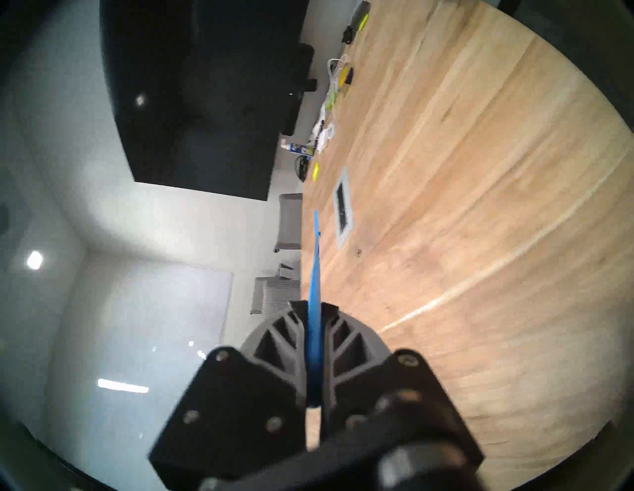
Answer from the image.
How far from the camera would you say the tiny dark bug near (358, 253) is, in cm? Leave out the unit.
56

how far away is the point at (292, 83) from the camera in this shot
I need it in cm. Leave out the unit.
108

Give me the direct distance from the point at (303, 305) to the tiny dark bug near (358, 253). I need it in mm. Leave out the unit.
445

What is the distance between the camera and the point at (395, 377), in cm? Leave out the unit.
7

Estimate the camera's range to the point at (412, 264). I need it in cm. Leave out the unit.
36

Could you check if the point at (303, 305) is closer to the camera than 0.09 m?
No

